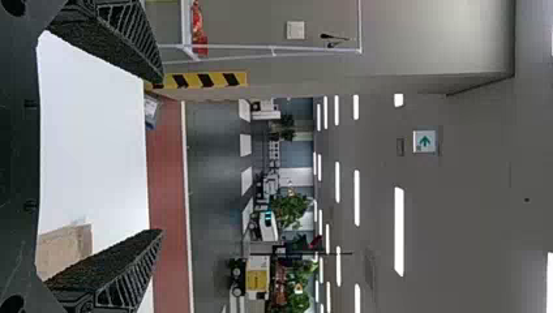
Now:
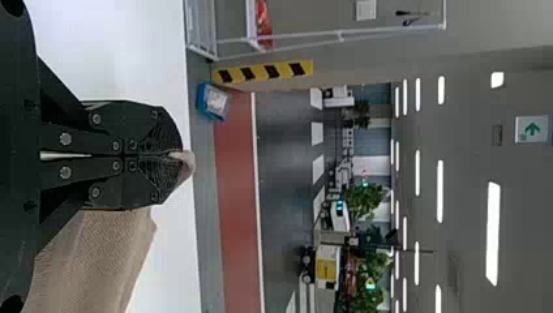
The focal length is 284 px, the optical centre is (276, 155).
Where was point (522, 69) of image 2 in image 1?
[416, 92]
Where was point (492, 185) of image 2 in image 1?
[397, 190]
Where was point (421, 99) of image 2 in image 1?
[340, 115]
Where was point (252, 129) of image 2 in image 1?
[182, 139]
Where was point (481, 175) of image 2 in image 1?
[389, 181]
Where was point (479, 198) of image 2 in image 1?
[388, 202]
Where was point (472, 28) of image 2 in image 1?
[381, 55]
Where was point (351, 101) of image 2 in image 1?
[277, 114]
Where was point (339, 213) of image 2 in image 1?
[268, 223]
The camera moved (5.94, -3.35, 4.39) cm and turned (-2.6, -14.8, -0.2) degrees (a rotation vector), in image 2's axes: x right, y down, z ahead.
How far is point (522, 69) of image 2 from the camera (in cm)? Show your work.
Match in image 1: (416, 92)
Lens distortion: small
Corrected for the turn = (416, 92) rotated by (2.6, 14.8, 0.2) degrees = (526, 66)
Shift in x = 526 - 522 = 4 px, too small to triangulate
Estimated depth ≈ 220.6 cm
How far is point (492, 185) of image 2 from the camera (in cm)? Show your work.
Match in image 1: (397, 190)
Lens distortion: small
Corrected for the turn = (397, 190) rotated by (2.6, 14.8, 0.2) degrees = (496, 182)
Shift in x = 496 - 492 = 4 px, too small to triangulate
Estimated depth ≈ 345.4 cm
